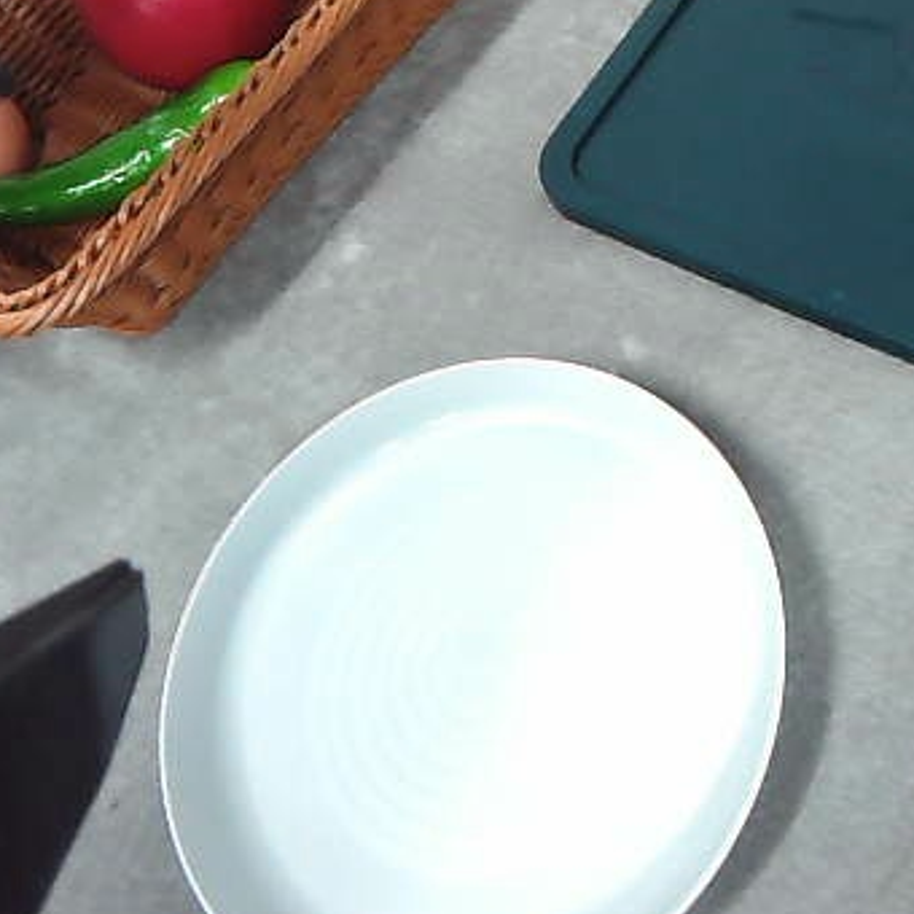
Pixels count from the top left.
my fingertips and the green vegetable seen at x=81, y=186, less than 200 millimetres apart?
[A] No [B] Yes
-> [A]
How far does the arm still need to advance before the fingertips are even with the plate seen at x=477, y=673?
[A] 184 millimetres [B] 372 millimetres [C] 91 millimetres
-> [A]
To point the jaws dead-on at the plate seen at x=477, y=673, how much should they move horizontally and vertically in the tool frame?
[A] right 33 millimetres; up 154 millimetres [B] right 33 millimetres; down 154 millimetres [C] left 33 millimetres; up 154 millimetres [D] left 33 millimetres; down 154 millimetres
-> [D]
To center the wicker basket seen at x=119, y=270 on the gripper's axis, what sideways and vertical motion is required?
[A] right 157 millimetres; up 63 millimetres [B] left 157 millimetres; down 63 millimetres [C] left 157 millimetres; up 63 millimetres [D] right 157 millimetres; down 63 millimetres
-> [B]
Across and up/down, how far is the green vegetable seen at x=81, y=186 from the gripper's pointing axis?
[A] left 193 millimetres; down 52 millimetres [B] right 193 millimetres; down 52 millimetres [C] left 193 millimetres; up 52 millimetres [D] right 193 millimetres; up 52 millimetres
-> [A]
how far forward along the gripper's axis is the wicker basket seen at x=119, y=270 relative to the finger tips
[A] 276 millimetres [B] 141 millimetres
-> [A]
